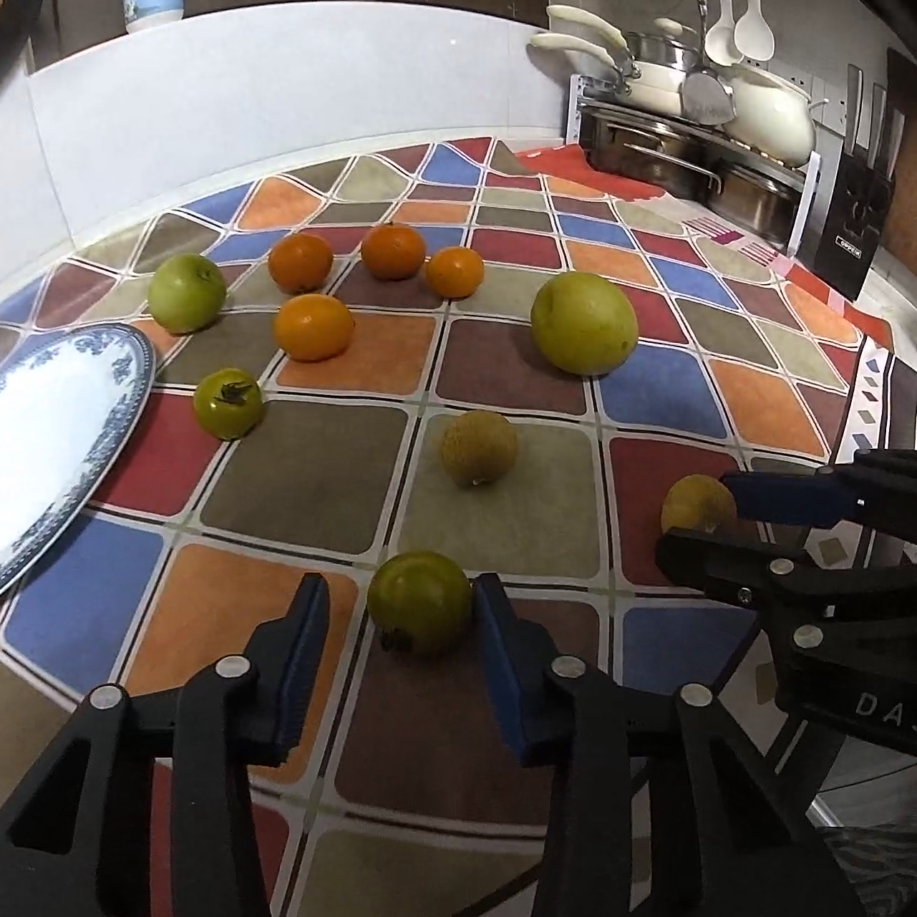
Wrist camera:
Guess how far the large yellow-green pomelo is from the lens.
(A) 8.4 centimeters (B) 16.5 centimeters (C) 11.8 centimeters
B
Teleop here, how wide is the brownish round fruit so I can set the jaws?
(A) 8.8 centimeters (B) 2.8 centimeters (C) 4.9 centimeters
B
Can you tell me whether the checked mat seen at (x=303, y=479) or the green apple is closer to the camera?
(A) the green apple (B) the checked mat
B
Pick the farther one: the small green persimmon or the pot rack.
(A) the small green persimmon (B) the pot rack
B
